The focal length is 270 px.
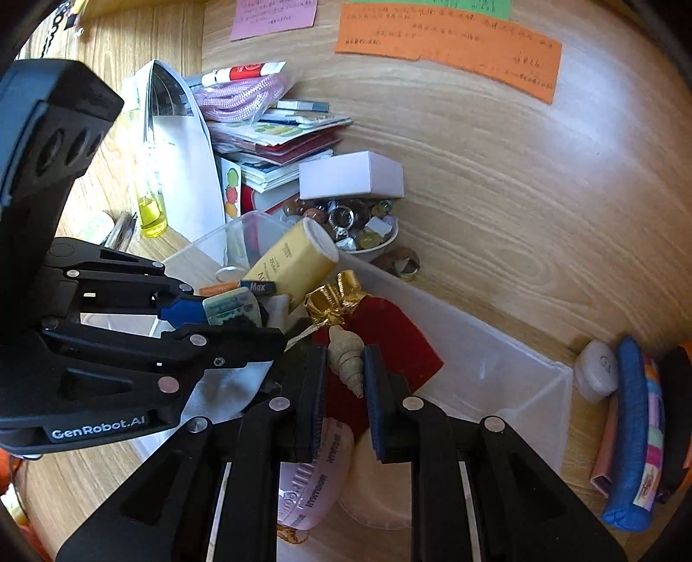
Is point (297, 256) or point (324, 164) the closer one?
point (297, 256)

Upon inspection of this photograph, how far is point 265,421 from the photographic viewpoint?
0.068 meters

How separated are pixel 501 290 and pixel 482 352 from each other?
0.134 metres

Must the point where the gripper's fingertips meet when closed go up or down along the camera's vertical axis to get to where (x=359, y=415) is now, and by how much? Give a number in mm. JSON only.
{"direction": "down", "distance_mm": 22}

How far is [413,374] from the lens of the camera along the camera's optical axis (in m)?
0.148

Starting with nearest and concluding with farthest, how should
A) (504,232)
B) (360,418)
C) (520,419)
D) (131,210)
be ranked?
(360,418) < (520,419) < (504,232) < (131,210)

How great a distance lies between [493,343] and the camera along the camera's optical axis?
0.134 m

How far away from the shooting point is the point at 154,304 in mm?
111

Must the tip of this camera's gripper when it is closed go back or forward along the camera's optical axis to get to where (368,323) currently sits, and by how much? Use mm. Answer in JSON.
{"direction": "forward", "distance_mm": 19}

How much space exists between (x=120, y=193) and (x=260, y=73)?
0.915 feet

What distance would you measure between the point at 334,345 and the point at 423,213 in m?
0.182

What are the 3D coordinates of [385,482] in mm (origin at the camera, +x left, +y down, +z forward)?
(-17, 74, 81)

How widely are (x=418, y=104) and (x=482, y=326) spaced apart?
19.4cm

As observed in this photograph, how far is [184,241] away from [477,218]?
0.328m

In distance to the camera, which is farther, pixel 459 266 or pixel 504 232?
pixel 459 266

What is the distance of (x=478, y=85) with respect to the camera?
151 mm

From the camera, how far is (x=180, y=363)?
0.080 metres

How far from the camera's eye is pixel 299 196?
24.2 centimetres

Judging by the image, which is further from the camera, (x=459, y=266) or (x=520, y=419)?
(x=459, y=266)

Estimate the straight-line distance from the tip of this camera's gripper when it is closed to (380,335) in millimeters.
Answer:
30

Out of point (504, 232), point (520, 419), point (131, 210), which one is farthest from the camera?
point (131, 210)

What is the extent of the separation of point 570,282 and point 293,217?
274mm

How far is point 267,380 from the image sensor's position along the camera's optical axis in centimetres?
13.3

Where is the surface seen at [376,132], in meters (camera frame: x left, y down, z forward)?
(-0.034, -0.152, 0.229)

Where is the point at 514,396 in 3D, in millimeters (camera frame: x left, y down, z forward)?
(-117, 73, 143)

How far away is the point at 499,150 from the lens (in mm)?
176

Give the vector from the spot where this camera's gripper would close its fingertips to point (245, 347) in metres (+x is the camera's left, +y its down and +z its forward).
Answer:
(0.045, -0.010, -0.015)
